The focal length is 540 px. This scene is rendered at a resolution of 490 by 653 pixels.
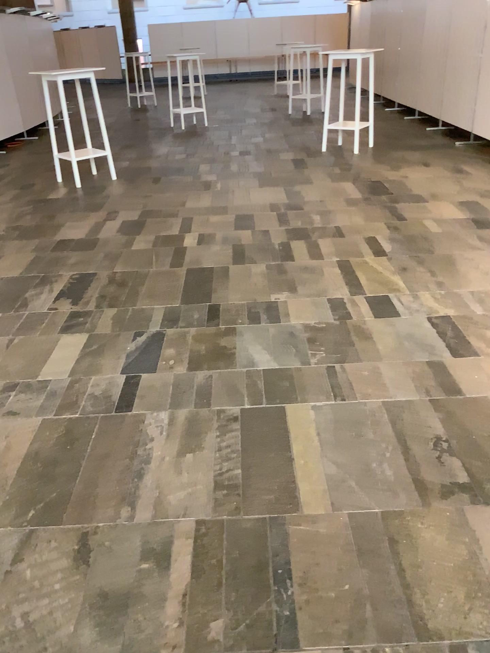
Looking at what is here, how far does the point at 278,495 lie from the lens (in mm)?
1897

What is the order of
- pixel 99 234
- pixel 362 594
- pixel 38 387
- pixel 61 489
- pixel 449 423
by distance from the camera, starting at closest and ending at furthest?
pixel 362 594
pixel 61 489
pixel 449 423
pixel 38 387
pixel 99 234

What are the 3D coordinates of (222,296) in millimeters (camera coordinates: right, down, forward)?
(-137, -147, 3385)

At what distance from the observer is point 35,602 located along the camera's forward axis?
158 centimetres

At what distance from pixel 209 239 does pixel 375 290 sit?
4.98ft

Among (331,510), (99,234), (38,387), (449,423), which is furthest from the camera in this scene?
(99,234)

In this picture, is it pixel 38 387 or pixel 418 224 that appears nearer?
pixel 38 387

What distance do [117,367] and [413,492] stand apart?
1.51 meters

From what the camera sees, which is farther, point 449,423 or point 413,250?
point 413,250

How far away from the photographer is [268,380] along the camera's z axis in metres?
2.54

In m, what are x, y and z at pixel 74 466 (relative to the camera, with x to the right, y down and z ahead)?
(-0.65, 0.57, 2.08)

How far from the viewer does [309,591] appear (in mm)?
1566

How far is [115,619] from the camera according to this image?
4.98 ft

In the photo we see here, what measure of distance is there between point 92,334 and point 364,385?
152cm

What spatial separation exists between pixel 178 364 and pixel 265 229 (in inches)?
81.1

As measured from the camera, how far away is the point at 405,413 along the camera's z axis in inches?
89.3

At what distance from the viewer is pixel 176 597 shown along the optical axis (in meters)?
1.57

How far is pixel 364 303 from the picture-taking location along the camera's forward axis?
319 cm

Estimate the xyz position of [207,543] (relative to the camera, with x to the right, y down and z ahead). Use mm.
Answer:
(-119, 718, 1734)

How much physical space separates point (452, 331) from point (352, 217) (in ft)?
6.64

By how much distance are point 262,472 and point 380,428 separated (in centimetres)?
53

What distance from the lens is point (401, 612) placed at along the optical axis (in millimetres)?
1498

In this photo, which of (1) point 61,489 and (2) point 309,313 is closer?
(1) point 61,489
